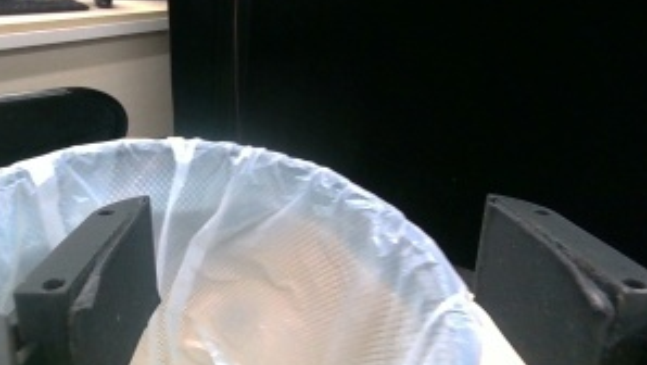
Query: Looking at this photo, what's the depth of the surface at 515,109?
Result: 48.7 inches
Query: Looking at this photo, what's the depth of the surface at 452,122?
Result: 52.8 inches
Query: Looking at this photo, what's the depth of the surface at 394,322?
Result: 8.8 inches
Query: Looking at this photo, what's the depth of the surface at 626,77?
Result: 42.5 inches
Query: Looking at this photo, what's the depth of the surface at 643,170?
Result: 44.4 inches
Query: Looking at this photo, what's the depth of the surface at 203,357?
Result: 12.9 inches
